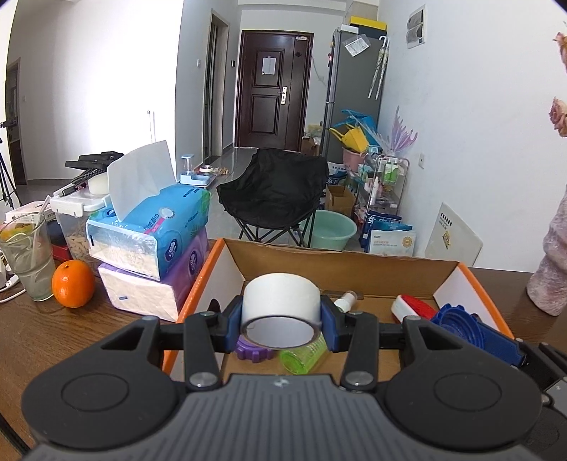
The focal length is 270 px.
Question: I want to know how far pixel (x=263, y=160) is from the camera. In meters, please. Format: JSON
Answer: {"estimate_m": 1.584}

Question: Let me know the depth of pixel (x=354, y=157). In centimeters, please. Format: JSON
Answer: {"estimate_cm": 234.2}

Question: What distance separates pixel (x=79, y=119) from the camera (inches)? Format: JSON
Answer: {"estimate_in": 85.6}

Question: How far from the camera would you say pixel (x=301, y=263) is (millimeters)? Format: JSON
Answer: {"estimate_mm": 324}

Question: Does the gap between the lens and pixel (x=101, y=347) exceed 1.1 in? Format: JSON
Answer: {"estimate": true}

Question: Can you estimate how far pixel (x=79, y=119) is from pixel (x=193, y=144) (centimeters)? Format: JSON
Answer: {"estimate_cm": 147.6}

